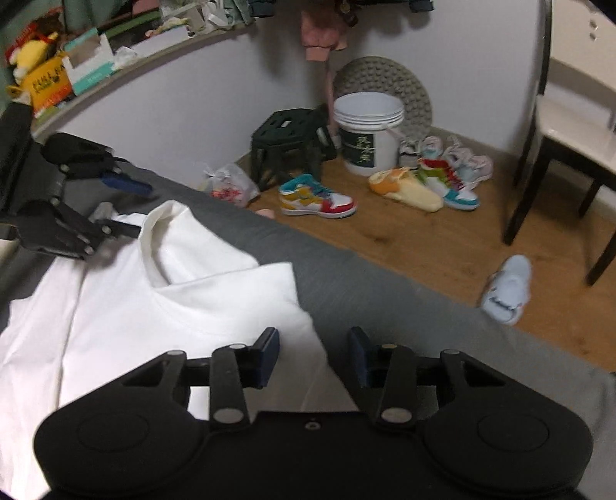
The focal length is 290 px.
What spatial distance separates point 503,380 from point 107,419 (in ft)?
0.336

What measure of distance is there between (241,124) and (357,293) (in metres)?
1.048

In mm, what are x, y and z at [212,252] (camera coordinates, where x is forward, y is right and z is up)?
(208, -77, 11)

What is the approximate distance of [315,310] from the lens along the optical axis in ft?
0.554

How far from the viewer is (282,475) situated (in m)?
0.041

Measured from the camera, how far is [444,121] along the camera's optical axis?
1.026 metres

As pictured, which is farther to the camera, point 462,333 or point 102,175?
point 102,175

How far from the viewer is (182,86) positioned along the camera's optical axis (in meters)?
0.715

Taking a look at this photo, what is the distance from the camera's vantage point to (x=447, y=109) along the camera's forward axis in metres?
0.973

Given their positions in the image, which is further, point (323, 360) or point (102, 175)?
point (102, 175)

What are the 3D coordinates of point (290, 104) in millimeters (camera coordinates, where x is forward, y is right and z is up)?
(1147, -106, 736)

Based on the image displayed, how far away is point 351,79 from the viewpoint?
3.453 feet

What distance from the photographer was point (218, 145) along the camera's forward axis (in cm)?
95.5

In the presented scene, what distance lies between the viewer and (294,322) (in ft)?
0.533

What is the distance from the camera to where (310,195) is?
0.936 meters

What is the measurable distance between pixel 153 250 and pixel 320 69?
126.7cm

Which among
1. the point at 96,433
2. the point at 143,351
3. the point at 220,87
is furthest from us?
the point at 220,87

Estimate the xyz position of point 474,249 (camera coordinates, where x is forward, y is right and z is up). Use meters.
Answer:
(0.817, 0.515, 0.056)

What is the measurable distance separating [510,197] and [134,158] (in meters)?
1.356

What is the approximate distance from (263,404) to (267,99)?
1.192 m

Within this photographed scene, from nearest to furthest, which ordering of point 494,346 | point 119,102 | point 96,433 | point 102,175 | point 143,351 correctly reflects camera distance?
point 96,433 < point 494,346 < point 143,351 < point 102,175 < point 119,102

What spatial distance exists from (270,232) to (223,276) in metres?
0.051

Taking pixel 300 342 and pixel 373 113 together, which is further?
pixel 373 113
